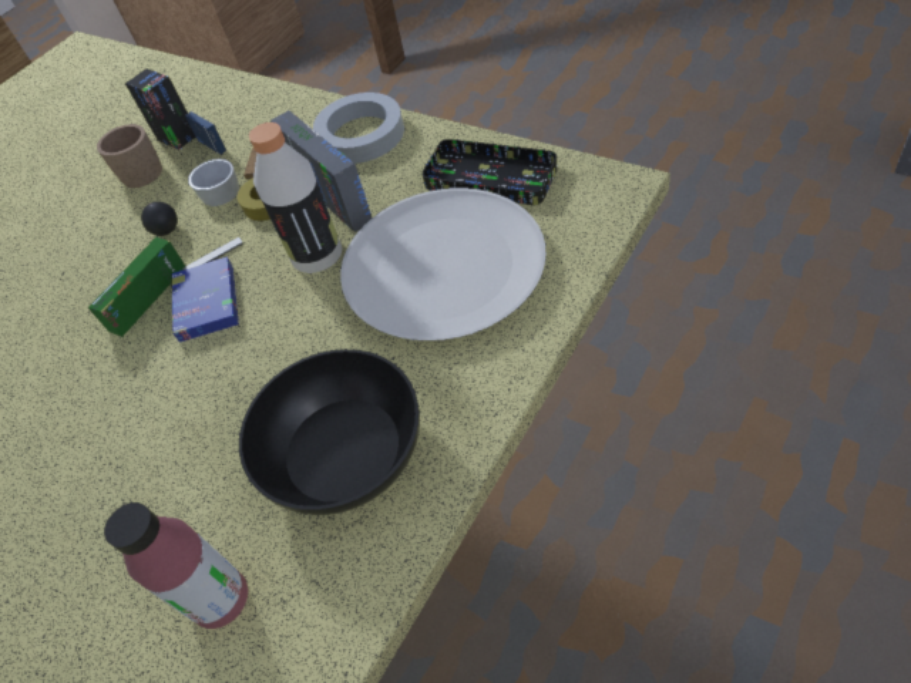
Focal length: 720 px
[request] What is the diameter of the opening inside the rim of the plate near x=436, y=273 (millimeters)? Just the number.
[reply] 204
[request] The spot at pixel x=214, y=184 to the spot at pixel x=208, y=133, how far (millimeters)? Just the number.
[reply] 71
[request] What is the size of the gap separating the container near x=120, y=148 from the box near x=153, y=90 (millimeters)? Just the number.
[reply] 26
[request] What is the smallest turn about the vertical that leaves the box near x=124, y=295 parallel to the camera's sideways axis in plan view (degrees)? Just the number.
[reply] 63
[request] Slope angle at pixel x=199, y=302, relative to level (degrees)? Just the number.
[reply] 0
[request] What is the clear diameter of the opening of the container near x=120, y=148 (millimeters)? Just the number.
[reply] 51
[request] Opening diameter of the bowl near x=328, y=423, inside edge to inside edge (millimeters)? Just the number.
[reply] 146
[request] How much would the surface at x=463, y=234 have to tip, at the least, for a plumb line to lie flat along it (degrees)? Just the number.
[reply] 90
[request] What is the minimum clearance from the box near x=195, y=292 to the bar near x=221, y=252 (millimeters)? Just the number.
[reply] 7
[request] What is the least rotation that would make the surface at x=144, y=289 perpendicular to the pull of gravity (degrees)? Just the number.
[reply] 90
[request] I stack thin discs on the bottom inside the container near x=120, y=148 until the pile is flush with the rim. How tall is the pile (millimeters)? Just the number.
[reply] 50
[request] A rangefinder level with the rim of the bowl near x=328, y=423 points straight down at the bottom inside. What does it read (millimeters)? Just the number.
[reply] 43
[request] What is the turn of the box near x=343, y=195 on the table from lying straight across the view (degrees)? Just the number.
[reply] 52
